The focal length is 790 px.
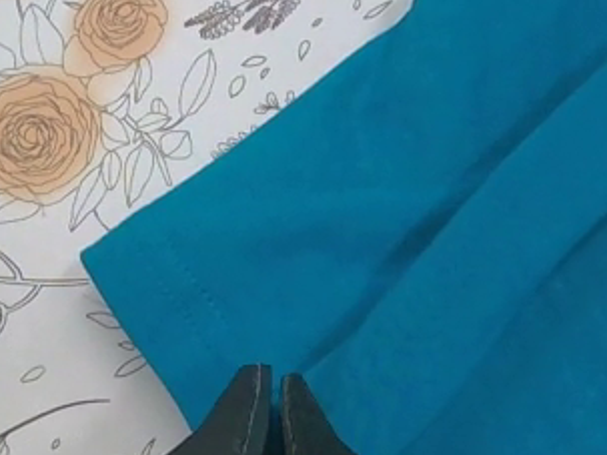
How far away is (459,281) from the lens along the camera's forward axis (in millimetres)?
199

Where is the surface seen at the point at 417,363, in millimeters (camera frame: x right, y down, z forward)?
(28, 34, 194)

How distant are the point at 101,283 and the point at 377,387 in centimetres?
7.5

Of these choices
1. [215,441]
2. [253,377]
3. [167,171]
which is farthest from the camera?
[167,171]

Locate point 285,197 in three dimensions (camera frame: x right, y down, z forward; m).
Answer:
(-0.005, -0.008, 0.208)

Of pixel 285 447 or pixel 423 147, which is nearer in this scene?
pixel 285 447

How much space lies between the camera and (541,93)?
0.216m

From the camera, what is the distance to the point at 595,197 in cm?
20.6

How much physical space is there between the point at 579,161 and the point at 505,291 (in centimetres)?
3.9

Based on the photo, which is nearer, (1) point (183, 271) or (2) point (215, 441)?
(2) point (215, 441)

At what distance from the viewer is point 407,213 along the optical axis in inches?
8.10

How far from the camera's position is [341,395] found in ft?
0.618

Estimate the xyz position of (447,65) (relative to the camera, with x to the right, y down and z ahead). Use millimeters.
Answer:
(38, -43, 215)

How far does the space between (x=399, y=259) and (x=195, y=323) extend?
0.182 ft

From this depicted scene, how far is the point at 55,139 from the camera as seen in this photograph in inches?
8.76

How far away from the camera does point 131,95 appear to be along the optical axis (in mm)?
225

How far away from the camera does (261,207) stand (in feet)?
0.680

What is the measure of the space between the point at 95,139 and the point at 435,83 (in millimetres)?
95

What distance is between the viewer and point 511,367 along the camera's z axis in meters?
0.200

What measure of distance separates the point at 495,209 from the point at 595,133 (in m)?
0.034

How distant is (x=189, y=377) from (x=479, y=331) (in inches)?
2.92

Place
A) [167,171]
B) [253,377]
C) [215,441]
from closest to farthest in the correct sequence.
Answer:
[215,441], [253,377], [167,171]

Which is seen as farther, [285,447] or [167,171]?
[167,171]
